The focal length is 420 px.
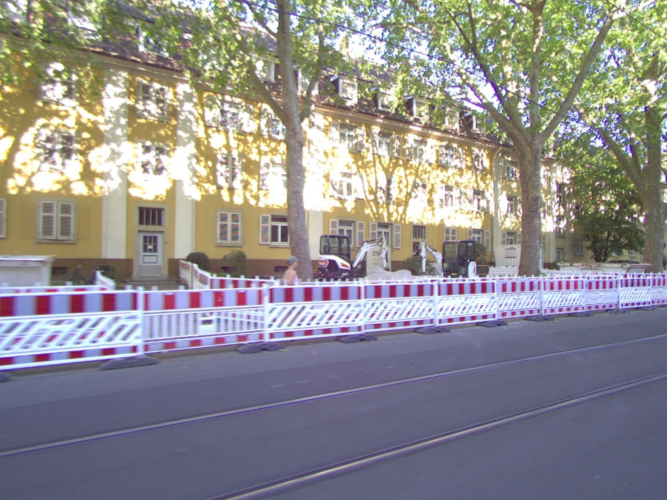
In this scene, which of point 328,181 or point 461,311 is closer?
point 461,311

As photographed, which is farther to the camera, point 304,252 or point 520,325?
point 304,252

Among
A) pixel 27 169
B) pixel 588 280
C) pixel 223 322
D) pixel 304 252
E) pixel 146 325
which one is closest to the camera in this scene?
pixel 146 325

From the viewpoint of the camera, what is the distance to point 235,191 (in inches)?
879

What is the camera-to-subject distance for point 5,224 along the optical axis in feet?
55.7

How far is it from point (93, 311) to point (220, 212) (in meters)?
16.4

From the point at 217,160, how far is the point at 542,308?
1661 centimetres

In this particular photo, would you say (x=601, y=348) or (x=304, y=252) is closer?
(x=601, y=348)

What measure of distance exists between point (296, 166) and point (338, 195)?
14.3m

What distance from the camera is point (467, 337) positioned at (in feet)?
27.5

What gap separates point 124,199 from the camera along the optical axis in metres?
19.3

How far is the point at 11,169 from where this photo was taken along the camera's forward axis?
17107 millimetres

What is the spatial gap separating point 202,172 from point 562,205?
33.3 m

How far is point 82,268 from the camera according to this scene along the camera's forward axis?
18.4 m

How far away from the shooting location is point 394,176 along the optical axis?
28.3 m

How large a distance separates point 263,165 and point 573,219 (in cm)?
2818

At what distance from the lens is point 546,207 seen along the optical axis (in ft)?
125

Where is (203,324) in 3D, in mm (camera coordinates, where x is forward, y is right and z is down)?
(6793, -2126, 1174)

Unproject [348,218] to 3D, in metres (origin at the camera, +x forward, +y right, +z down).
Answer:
(26.27, 0.90, -1.89)

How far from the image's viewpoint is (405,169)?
28797 mm

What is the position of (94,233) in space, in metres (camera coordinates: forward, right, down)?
(18.71, -10.89, -0.72)

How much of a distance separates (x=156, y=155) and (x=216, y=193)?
131 inches

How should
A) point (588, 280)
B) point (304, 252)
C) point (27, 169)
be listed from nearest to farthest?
point (304, 252), point (588, 280), point (27, 169)
